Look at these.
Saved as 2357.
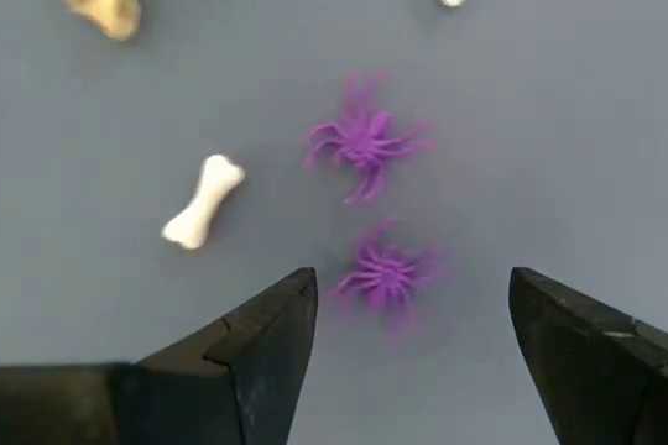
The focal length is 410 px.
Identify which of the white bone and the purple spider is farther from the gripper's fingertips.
the white bone

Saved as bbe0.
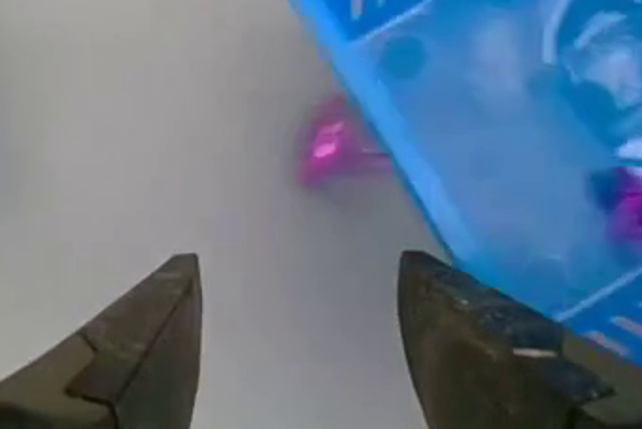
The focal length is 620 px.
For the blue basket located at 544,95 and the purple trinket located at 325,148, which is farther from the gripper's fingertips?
the blue basket

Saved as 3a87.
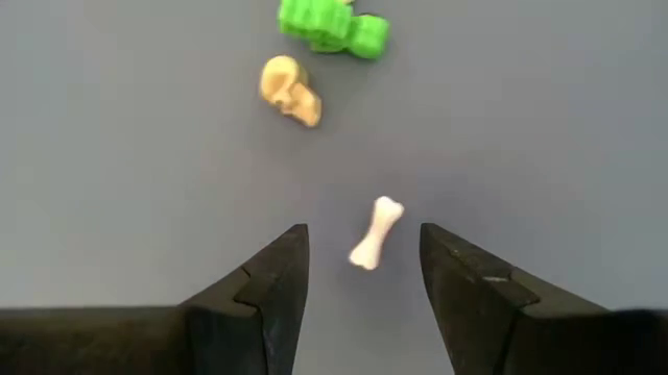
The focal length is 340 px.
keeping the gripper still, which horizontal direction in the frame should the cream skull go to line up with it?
right

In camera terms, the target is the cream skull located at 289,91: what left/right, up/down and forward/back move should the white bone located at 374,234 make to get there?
1.1 inches left; 1.8 inches up; 0.3 inches back

